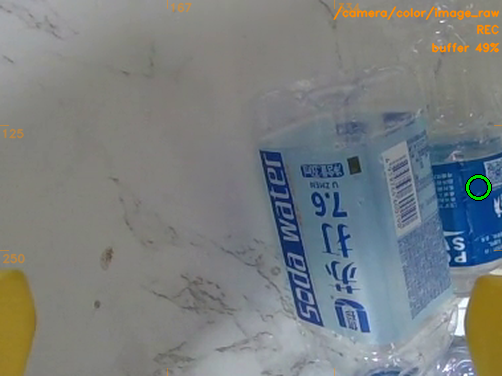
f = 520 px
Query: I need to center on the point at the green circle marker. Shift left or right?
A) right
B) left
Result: A)
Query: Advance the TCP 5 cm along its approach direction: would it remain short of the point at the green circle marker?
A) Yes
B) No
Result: A)
